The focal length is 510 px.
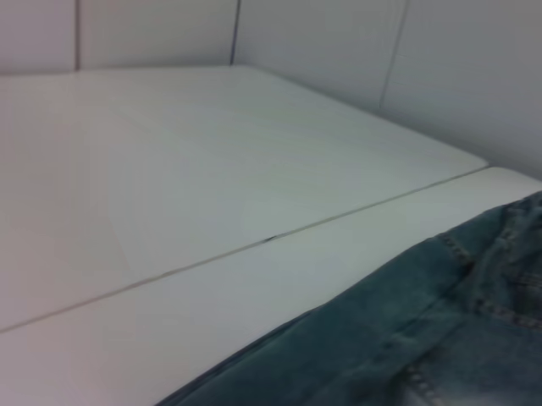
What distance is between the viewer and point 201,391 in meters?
0.305

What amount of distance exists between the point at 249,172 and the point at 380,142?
282 mm

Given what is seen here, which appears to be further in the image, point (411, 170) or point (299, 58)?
point (299, 58)

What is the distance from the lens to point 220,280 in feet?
1.364

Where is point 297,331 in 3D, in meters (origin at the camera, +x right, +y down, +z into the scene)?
(0.022, 0.087, 0.356)

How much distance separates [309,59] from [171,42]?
268mm

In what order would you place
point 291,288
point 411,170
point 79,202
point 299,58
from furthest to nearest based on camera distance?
point 299,58
point 411,170
point 79,202
point 291,288

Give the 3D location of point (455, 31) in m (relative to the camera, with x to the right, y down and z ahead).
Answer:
(0.296, -0.272, 0.812)

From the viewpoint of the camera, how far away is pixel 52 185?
1.707 ft

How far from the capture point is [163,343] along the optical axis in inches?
13.51

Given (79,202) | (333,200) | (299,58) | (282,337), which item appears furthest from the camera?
(299,58)

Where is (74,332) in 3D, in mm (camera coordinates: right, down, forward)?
(-125, 83, 340)

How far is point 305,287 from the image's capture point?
0.428m

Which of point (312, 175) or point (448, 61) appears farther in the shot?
point (448, 61)

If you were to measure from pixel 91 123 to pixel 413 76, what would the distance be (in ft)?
1.725

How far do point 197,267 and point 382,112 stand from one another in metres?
0.609

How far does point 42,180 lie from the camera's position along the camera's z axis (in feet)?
1.728

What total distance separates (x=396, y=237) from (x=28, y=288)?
1.137 feet

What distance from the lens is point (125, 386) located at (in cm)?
30.8

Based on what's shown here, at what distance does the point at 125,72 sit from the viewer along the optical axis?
971 millimetres

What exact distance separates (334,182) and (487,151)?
326mm

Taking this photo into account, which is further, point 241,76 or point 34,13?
point 241,76

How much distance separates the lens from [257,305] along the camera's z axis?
15.53 inches
